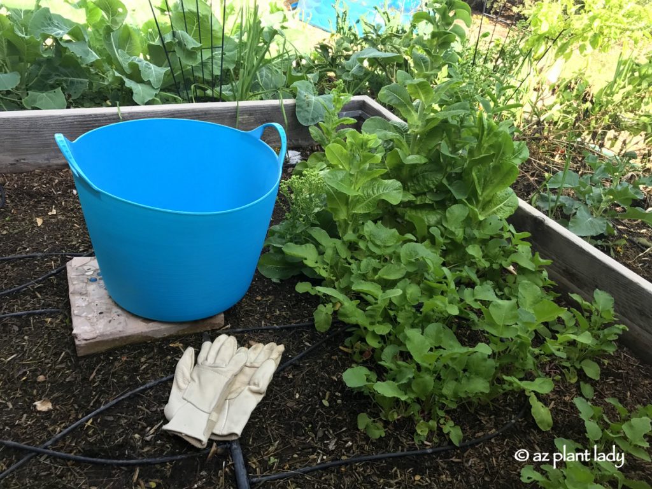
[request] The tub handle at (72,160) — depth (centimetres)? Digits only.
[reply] 109.9
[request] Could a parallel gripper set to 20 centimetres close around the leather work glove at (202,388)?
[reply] Yes.
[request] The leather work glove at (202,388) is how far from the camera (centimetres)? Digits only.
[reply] 120.3
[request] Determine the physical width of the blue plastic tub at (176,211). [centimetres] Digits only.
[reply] 41.8
